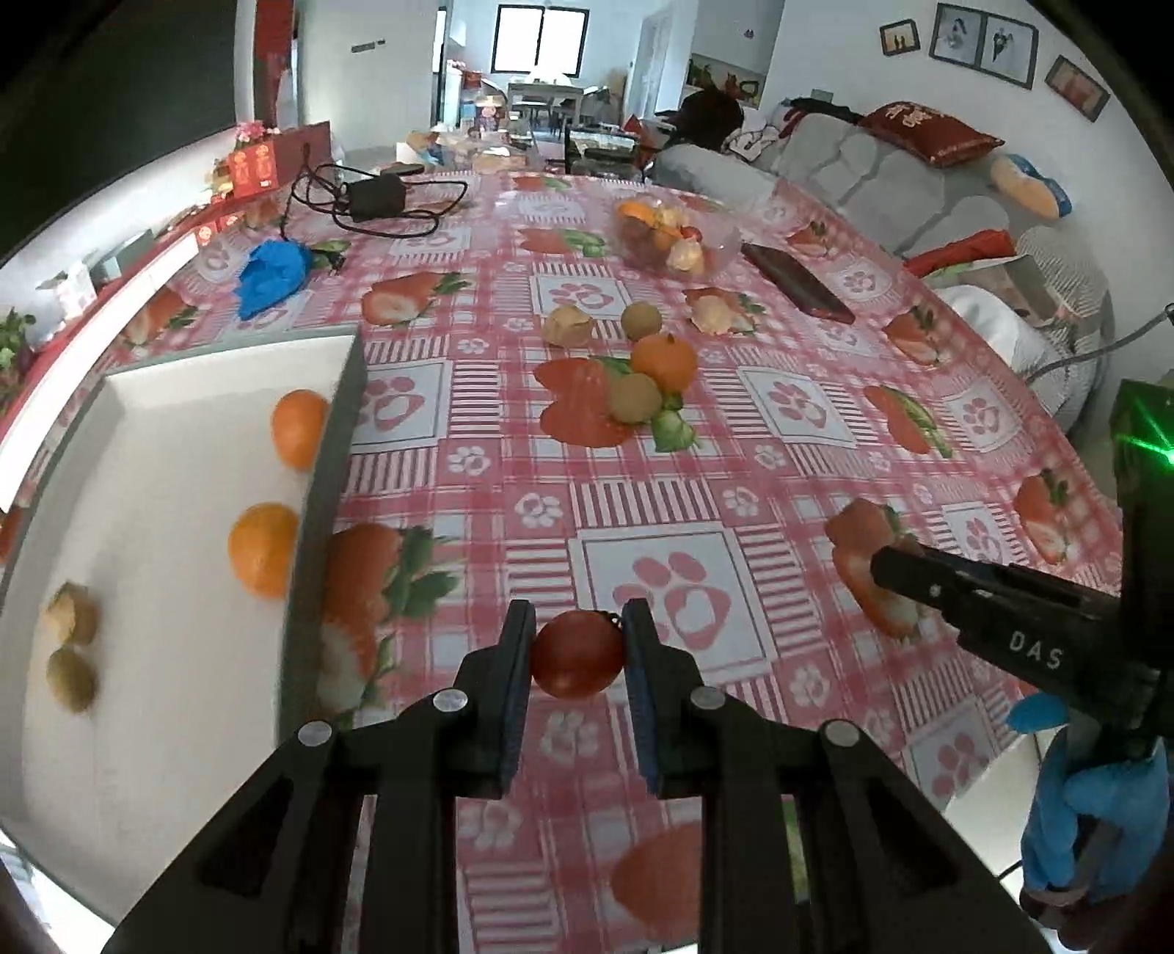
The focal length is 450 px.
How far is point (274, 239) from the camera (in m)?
0.369
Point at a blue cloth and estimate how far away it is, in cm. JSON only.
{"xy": [275, 273], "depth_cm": 28.6}
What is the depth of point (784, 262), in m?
0.430
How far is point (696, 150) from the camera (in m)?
1.808
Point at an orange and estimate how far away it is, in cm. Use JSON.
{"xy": [263, 538], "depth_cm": 12.8}
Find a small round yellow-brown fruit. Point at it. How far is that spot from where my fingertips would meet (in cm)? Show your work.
Where the fingertips would meet: pixel (575, 618), depth ≈ 13.1 cm
Small round yellow-brown fruit: pixel (633, 395), depth ≈ 22.0 cm
Forward = object depth - fingertip depth = 22.0 - 13.1 = 8.9 cm
Right of the fingertips ≈ 2.9 cm
Down from the fingertips ≈ -8.7 cm
Total distance = √(forward² + right² + down²) = √(8.9² + 2.9² + (-8.7)²) = 12.8 cm
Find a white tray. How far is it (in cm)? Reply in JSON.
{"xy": [205, 667], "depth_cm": 12.0}
